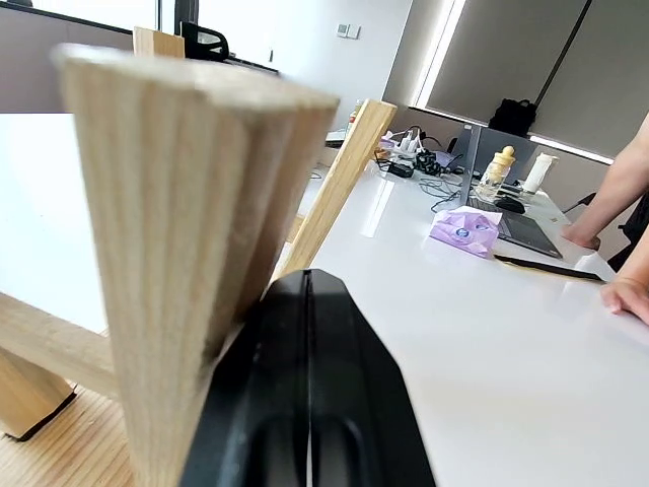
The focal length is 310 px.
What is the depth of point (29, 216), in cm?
39.3
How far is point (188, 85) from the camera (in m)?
0.04
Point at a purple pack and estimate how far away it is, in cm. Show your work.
Location: (464, 227)
Edge pixels: (459, 249), (470, 208)
Apparent span = √((470 − 459)² + (249 − 208)²) = 42 px
Real span ≈ 9.0 cm
Depth = focal length × real span ÷ apparent span = 310 × 9.0 ÷ 42 = 66.4 cm
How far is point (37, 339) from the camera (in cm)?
10.5
